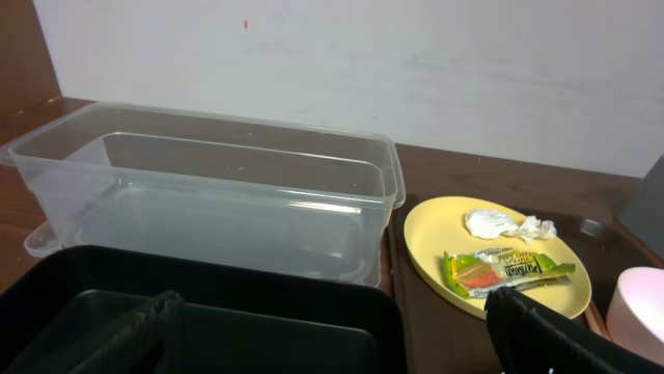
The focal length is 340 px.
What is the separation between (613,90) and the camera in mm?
540

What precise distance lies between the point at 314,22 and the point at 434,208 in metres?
0.341

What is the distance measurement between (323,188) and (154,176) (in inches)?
7.72

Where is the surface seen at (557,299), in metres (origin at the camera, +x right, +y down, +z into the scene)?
(0.214, 0.107, 0.321)

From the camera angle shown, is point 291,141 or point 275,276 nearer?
point 275,276

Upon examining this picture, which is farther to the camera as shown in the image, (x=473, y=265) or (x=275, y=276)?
(x=473, y=265)

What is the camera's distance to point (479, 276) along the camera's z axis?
1.065 ft

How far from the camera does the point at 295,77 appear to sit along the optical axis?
0.571m

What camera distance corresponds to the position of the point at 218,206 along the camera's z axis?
0.279 m

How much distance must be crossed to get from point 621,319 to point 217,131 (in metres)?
0.427

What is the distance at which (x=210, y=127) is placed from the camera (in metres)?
0.386

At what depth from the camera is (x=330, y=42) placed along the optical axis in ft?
1.759

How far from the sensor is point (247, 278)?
0.268 metres

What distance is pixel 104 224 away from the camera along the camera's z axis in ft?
1.004

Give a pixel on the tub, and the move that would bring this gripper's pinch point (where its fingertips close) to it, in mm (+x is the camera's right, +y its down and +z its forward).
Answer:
(209, 197), offset (-101, -25, 178)

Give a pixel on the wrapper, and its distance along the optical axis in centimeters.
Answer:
(503, 272), 34.1 centimeters

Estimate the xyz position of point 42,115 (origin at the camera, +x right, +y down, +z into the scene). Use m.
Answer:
(-0.499, -0.123, 0.568)

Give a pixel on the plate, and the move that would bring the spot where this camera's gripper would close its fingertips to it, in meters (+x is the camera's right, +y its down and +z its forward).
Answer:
(436, 234), offset (0.118, 0.020, 0.293)

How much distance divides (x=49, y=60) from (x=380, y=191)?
0.662 meters

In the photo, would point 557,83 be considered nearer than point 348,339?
No
